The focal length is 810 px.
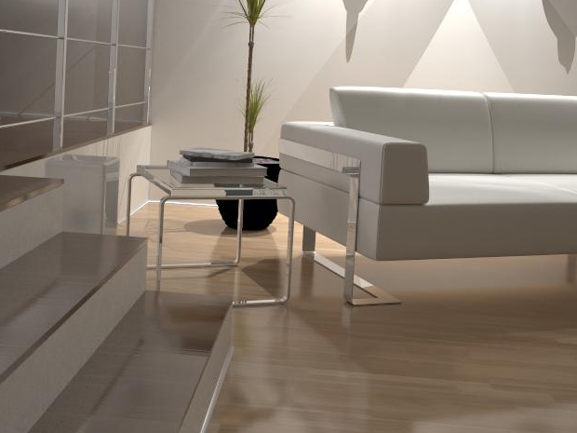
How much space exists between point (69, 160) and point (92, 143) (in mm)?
958

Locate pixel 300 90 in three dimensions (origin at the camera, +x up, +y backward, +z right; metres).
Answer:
(0.70, -4.50, 0.07)

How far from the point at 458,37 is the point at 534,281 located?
1.61 m

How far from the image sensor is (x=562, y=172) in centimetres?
369

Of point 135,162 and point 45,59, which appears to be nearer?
point 135,162

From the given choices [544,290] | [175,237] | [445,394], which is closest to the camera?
[445,394]

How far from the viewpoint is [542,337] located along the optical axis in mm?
2658

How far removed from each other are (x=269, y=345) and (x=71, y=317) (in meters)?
0.88

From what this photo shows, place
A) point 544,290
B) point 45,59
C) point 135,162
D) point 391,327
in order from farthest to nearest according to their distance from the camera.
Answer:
point 45,59 > point 135,162 > point 544,290 > point 391,327

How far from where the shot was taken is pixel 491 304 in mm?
3001

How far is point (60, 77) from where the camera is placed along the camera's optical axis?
3.00 metres

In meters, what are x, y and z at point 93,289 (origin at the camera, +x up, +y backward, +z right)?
(-0.16, -1.79, -0.42)

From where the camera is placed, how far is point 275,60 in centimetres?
447

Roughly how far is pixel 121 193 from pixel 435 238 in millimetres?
1819

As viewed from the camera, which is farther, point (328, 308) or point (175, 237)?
point (175, 237)

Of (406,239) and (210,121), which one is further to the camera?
(210,121)

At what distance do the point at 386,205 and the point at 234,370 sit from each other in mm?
797

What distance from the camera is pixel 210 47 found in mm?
4476

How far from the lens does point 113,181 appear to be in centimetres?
259

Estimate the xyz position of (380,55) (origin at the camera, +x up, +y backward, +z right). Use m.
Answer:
(0.89, -4.44, 0.51)

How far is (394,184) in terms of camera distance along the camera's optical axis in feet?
8.76

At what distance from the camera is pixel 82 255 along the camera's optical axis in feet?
6.77

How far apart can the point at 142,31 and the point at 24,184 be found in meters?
2.51
